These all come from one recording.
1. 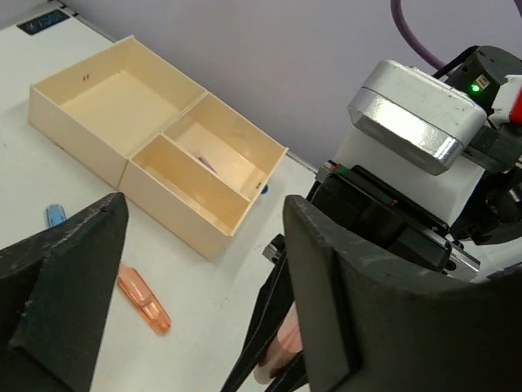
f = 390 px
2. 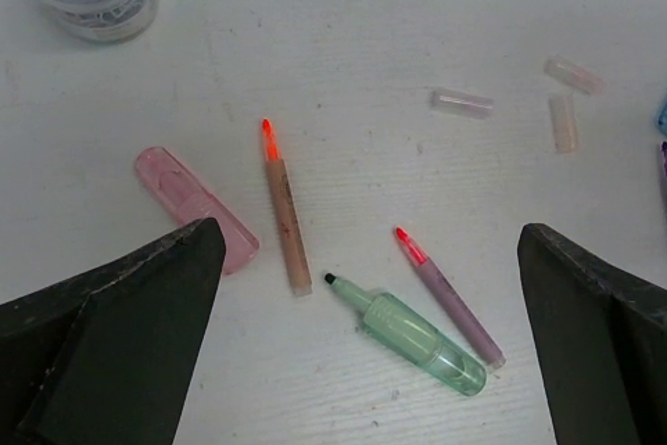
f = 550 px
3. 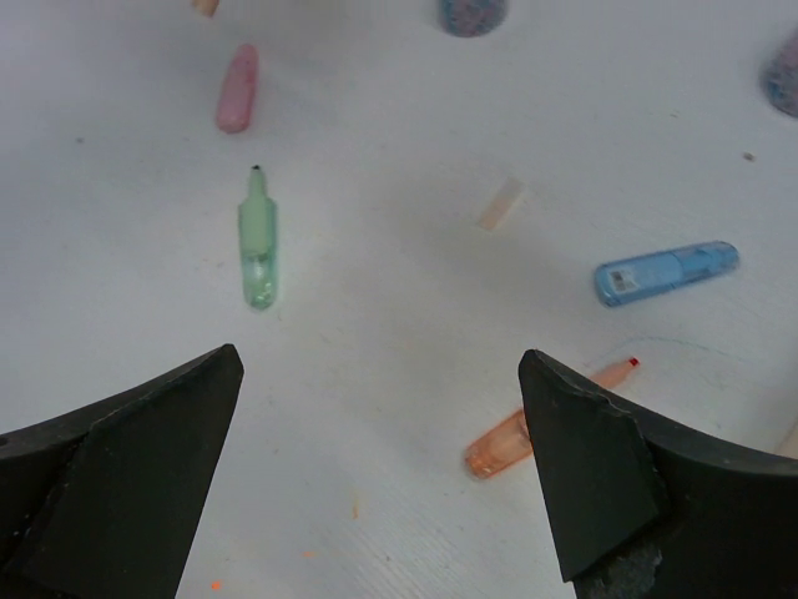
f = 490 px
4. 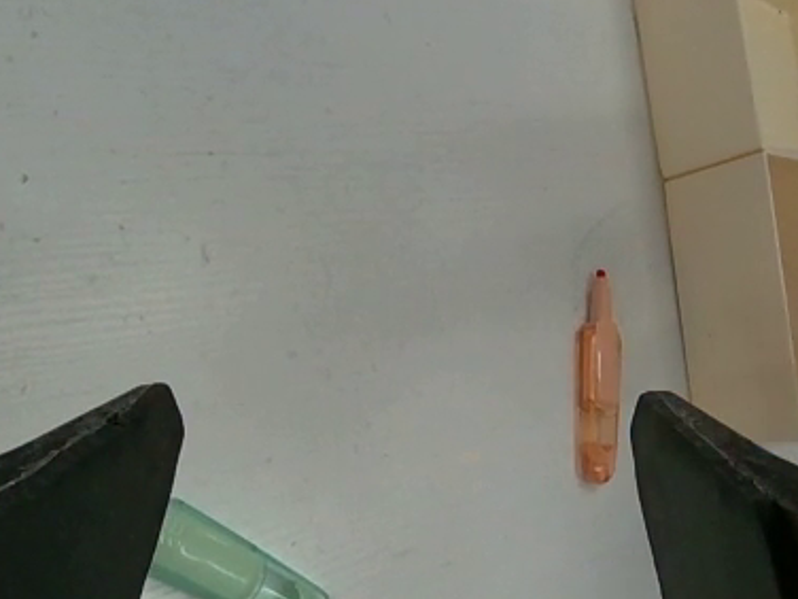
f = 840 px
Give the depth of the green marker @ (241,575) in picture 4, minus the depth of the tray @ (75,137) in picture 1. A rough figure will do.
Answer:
-23 cm
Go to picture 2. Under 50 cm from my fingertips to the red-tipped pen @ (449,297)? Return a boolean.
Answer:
True
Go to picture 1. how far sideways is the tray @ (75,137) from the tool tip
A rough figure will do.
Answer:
Left by 19 cm
